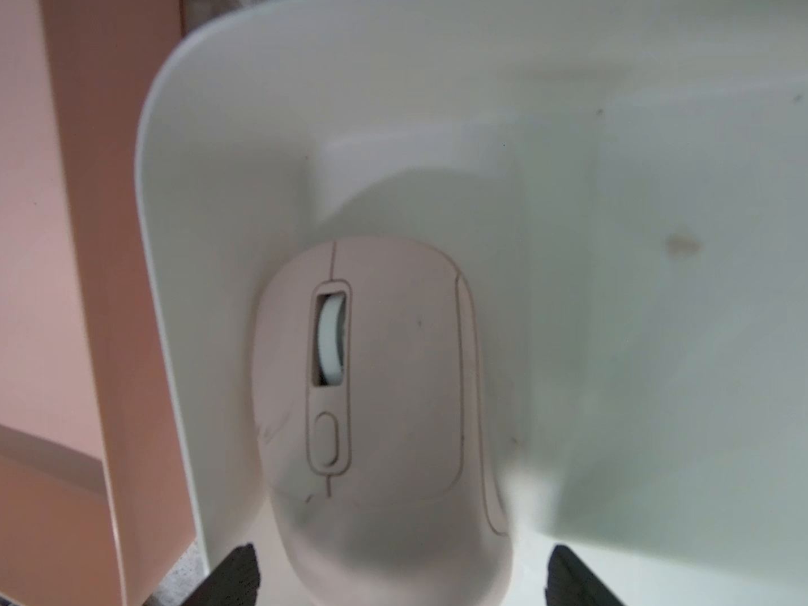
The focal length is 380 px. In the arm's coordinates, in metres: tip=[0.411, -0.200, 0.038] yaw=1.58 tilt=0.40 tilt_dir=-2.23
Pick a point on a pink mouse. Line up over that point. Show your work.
Pink mouse: pixel (380, 409)
Where the gripper would land: (399, 559)
Gap right in the picture ≈ -0.002 m
Gap up in the picture ≈ 0.040 m
Picture right, in the arm's axes = (cos(yaw), sin(yaw)) = (cos(1.58), sin(1.58)) = (-0.009, 1.000)
Picture up, in the arm's axes = (-sin(yaw), cos(yaw)) = (-1.000, -0.009)
Move = gap right × picture right + gap up × picture up = -0.002 × (-0.009, 1.000) + 0.040 × (-1.000, -0.009) = (-0.040, -0.002) m
Goal = tip + move = (0.411, -0.200) + (-0.040, -0.002) = (0.371, -0.202) m
Distance to move = √((-0.040)² + (-0.002)²) = 0.040 m
Lined up before the move (within 0.02 m)? 0.040 ≥ 0.02, so no
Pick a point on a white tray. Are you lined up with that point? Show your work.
White tray: pixel (687, 292)
Where the gripper would land: (399, 559)
Gap right in the picture ≈ 0.059 m
Gap up in the picture ≈ 0.062 m
Picture right, in the arm's axes = (cos(yaw), sin(yaw)) = (cos(1.58), sin(1.58)) = (-0.009, 1.000)
Picture up, in the arm's axes = (-sin(yaw), cos(yaw)) = (-1.000, -0.009)
Move = gap right × picture right + gap up × picture up = 0.059 × (-0.009, 1.000) + 0.062 × (-1.000, -0.009) = (-0.063, 0.058) m
Goal = tip + move = (0.411, -0.200) + (-0.063, 0.058) = (0.348, -0.142) m
Distance to move = √((-0.063)² + 0.058²) = 0.086 m
Lined up (within 0.02 m)? 0.086 ≥ 0.02, so no
